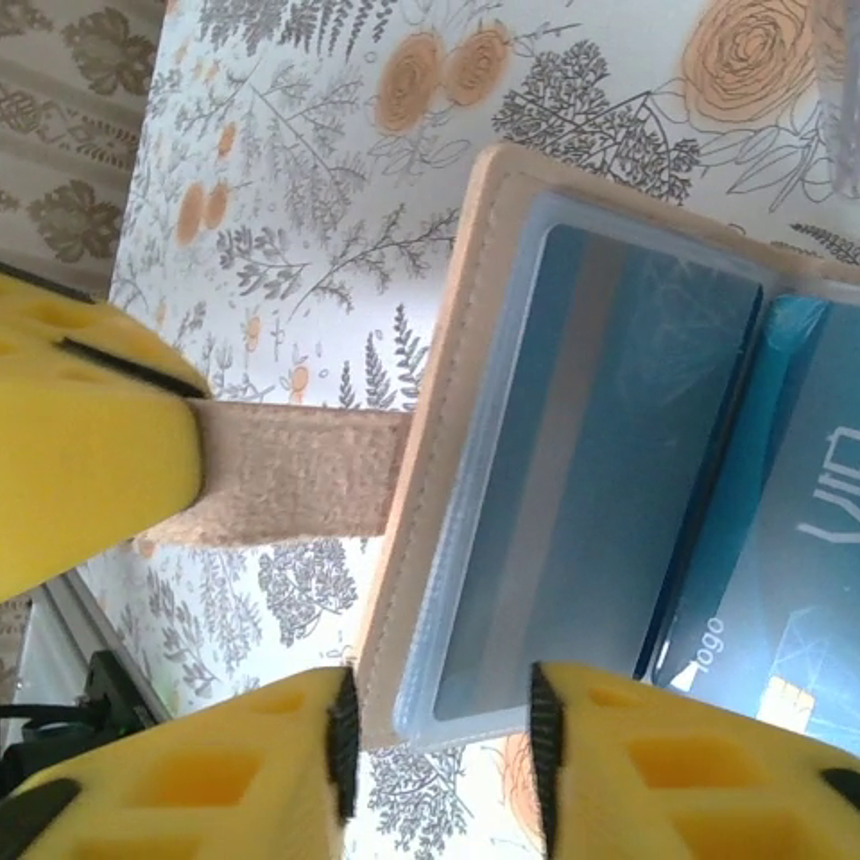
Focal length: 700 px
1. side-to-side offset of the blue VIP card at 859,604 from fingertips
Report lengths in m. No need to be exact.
About 0.07 metres right.
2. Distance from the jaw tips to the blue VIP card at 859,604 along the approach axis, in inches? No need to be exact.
Around 1 inch forward.
